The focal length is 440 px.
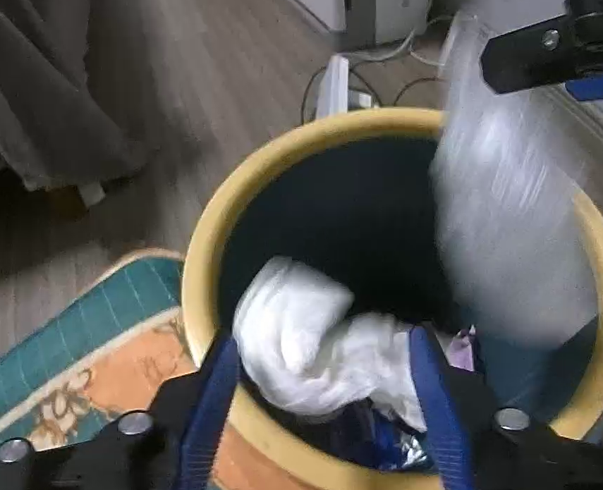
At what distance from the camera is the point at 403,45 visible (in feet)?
2.772

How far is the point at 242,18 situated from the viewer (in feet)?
3.325

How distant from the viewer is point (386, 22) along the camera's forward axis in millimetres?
830

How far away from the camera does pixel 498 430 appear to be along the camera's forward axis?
74 millimetres

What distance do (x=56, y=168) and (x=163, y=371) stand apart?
1.465 ft

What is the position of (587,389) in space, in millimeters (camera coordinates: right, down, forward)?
(141, 74, 174)

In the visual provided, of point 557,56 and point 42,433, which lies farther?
point 42,433

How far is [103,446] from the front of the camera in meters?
0.071

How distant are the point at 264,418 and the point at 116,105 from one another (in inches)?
32.76

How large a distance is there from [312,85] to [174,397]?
77.9cm

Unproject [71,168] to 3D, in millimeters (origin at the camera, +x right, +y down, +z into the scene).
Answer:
(-341, -110, 570)

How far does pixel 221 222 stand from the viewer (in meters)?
0.257

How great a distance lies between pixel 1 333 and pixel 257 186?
51.6 centimetres

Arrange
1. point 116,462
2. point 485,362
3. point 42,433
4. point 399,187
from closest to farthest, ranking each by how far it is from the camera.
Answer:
1. point 116,462
2. point 42,433
3. point 399,187
4. point 485,362

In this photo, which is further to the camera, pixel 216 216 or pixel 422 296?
pixel 422 296

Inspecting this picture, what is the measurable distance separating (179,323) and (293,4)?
3.286 feet

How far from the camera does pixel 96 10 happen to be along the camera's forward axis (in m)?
1.240

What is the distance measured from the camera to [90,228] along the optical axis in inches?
24.64

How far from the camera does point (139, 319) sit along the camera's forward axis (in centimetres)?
24.9

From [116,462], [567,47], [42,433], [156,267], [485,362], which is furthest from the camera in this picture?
[485,362]

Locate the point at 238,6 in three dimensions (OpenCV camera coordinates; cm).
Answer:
(-18.3, -65.9, 107.0)

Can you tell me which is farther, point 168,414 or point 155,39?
point 155,39

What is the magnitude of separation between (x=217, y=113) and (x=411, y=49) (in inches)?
17.20
